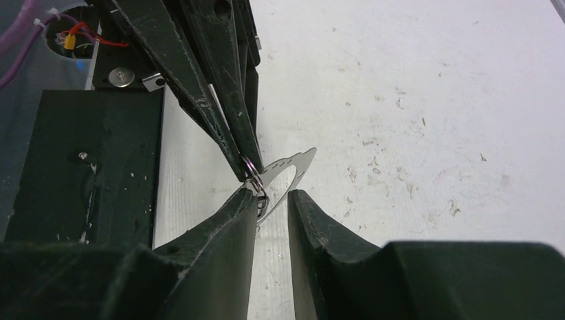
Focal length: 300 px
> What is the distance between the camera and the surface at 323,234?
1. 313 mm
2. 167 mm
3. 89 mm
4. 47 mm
3. 89 mm
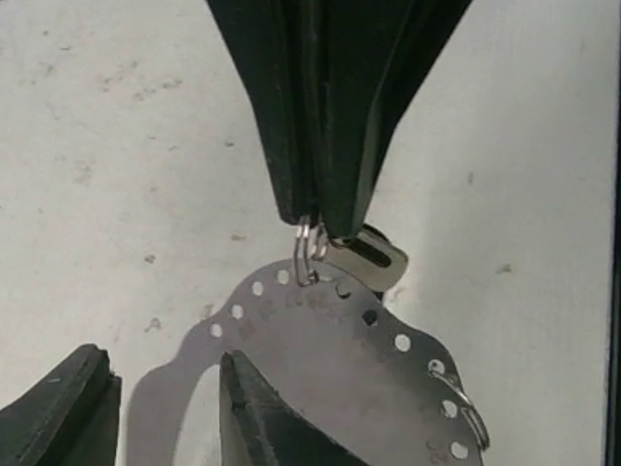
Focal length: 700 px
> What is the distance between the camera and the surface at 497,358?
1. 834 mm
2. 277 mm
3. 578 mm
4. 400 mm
2. 277 mm
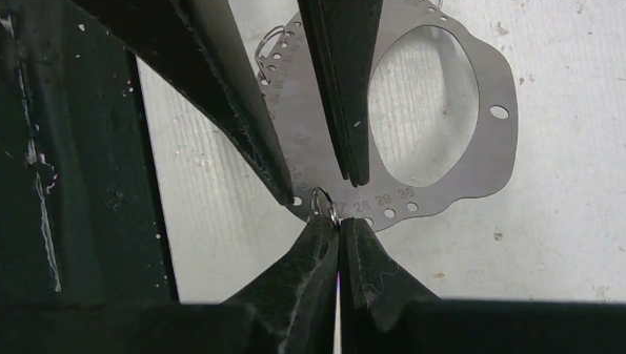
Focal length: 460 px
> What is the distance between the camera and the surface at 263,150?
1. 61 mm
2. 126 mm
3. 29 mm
2. 126 mm
